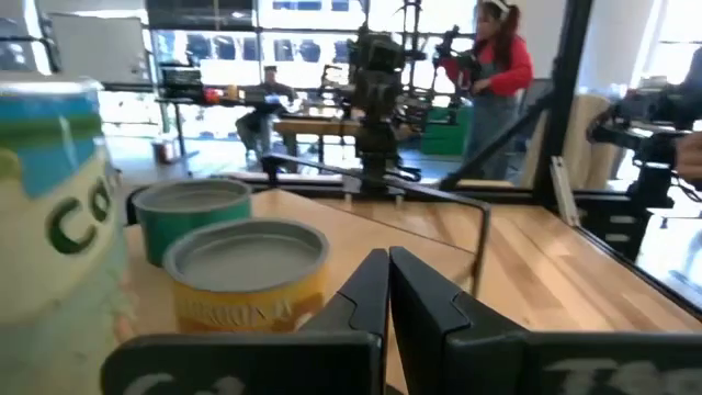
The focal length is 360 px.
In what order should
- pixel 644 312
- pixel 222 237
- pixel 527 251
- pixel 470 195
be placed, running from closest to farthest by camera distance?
pixel 222 237 < pixel 644 312 < pixel 527 251 < pixel 470 195

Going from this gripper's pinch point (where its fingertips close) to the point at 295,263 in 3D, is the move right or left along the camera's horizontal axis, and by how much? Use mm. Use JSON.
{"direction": "left", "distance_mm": 34}

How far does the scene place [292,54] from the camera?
380.4 centimetres

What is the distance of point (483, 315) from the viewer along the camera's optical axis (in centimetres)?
6.4

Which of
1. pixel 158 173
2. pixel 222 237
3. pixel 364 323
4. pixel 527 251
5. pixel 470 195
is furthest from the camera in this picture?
pixel 158 173

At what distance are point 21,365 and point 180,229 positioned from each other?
0.121 meters

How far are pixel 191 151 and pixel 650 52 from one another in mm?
4942

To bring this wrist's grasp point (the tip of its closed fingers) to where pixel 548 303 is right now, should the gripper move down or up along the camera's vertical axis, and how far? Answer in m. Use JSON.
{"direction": "down", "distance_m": 0.103}

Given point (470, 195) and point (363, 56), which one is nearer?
point (363, 56)

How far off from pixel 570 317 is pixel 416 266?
0.397 m

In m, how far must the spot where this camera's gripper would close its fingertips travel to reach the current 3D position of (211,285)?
0.061

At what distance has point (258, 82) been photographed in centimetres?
382.8

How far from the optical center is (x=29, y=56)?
11.056 ft

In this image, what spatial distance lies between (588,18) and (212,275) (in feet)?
2.598

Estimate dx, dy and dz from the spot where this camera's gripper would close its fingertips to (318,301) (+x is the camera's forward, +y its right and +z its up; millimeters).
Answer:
(28, -24, -20)

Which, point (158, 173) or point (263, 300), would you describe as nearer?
point (263, 300)

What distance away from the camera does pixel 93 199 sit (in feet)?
0.241

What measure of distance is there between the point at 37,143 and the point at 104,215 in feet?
0.066

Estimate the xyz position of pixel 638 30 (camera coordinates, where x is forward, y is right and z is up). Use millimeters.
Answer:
(3379, 2732, 1641)

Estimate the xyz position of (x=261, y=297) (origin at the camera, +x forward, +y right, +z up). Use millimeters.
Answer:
(120, -31, -33)

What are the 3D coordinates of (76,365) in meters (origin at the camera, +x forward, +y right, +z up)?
(0.073, -0.058, -0.034)

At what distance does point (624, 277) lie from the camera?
0.479 meters

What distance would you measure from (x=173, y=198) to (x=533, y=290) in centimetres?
42.3

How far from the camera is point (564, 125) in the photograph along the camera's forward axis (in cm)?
69.8

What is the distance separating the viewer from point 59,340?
0.228ft

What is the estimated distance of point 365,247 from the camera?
0.222m
